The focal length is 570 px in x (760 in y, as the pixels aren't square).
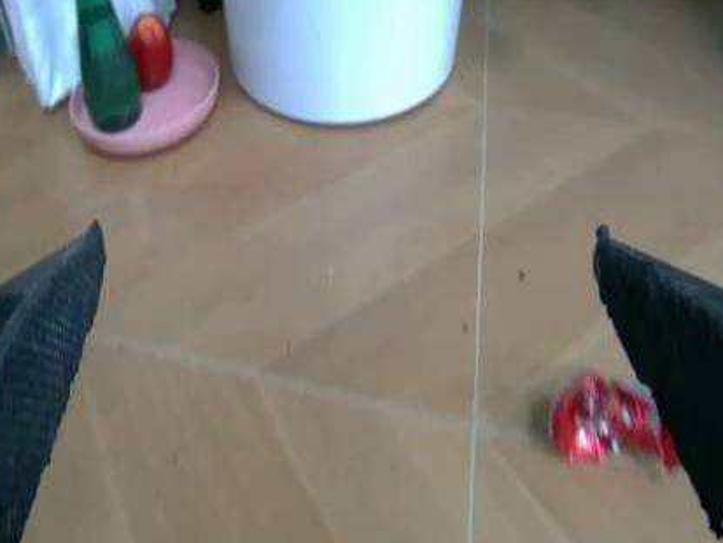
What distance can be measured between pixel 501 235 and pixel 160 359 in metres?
0.384

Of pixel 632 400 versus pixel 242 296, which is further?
pixel 242 296

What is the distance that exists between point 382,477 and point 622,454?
0.203 metres

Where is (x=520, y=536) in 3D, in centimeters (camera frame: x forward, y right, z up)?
(46.0, 12.1, -15.4)

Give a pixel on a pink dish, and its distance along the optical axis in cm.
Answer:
(147, 105), 77.3 cm

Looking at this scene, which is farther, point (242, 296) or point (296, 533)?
point (242, 296)

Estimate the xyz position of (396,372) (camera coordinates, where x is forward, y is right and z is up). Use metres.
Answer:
(0.541, 0.031, -0.071)

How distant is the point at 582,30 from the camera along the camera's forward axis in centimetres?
92.4

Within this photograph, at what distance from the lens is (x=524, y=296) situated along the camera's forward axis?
1.973ft

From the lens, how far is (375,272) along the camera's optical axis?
0.613m

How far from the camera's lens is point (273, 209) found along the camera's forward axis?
66.6cm

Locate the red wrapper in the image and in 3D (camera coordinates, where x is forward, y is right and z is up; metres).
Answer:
(613, 424), at (0.491, 0.203, -0.093)

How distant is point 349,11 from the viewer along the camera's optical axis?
0.686m

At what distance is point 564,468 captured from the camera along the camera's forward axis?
49.6 cm

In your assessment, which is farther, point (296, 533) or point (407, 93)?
point (407, 93)

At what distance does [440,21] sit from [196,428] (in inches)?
19.76

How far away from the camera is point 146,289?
586 mm

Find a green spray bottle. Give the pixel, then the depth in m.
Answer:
(104, 27), 0.685 m

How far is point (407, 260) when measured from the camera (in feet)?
2.053

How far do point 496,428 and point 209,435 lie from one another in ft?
0.831
